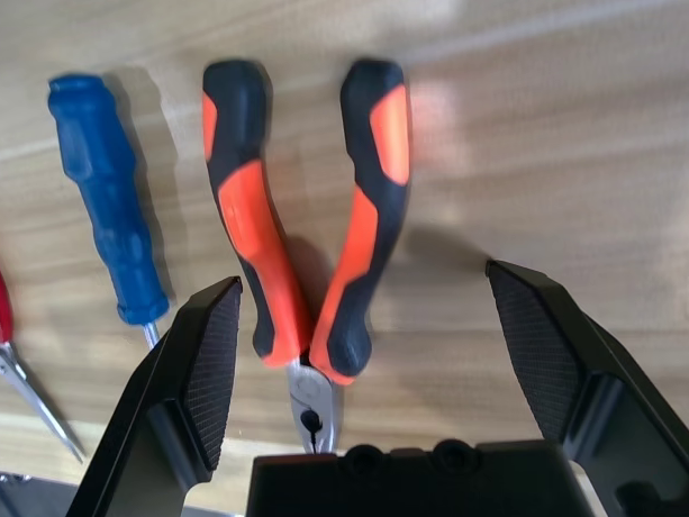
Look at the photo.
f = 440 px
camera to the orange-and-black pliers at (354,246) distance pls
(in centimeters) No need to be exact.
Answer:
13 centimeters
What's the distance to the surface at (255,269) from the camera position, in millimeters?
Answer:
146 millimeters
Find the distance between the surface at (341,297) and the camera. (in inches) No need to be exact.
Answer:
6 inches
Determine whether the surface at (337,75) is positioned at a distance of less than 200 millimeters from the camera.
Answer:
Yes
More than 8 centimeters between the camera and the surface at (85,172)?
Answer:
Yes
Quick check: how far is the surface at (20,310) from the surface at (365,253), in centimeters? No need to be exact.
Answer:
20 centimeters
